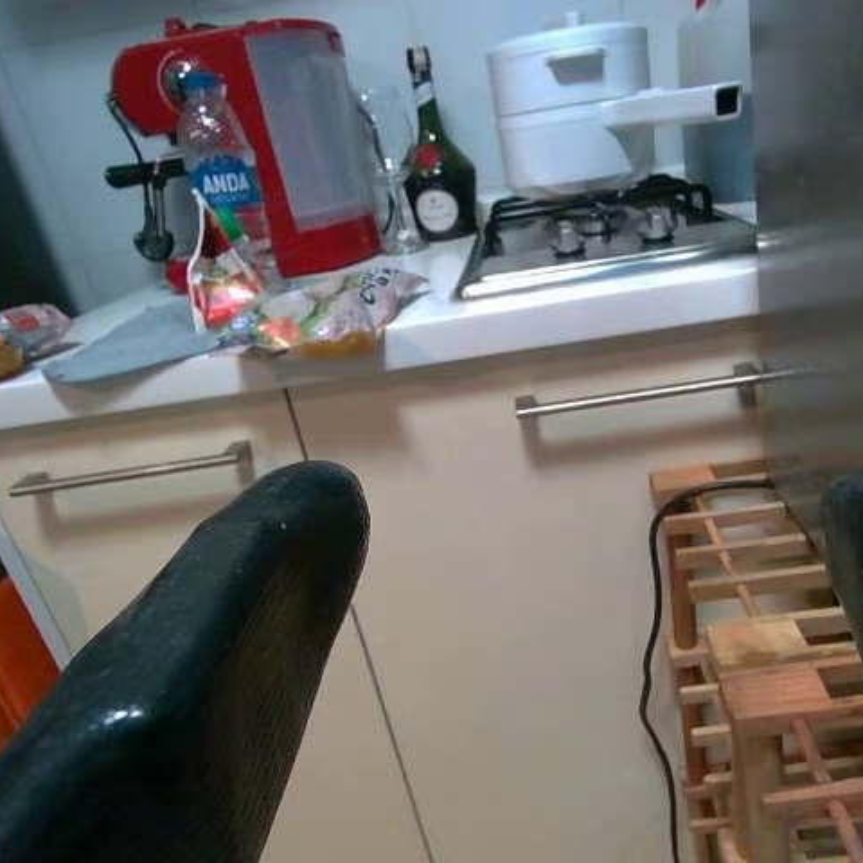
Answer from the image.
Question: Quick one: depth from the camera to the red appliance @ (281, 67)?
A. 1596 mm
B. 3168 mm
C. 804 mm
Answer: C

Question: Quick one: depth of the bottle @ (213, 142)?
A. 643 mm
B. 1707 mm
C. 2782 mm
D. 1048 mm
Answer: A

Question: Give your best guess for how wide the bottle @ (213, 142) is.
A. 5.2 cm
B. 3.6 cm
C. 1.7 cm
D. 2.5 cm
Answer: A

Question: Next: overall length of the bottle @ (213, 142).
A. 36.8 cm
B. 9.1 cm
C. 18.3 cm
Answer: C

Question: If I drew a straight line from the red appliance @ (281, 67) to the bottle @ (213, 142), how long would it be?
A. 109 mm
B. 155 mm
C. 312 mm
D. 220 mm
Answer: D

